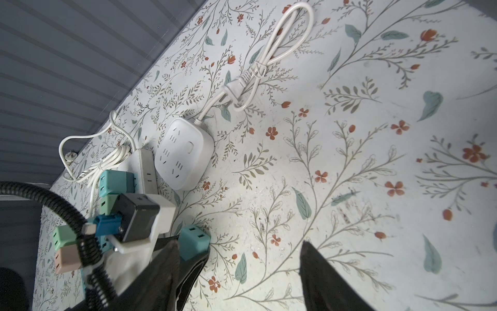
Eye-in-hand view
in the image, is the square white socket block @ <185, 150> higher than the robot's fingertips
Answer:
yes
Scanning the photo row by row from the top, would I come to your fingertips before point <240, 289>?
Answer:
yes
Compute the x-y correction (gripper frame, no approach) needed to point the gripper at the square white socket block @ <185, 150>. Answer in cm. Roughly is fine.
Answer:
left by 8 centimetres, then down by 4 centimetres
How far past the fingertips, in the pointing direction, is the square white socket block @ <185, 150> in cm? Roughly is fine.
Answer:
19 centimetres
